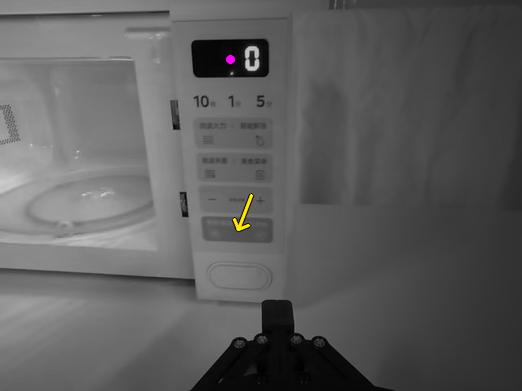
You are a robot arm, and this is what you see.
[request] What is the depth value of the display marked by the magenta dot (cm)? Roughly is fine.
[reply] The display marked by the magenta dot sits 22 cm from the camera.
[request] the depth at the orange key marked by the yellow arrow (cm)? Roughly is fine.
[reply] As far as I can tell, the orange key marked by the yellow arrow is 27 cm from the camera.
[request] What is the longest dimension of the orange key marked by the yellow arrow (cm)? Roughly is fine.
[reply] Judging from the image, the orange key marked by the yellow arrow is about 6 cm long.
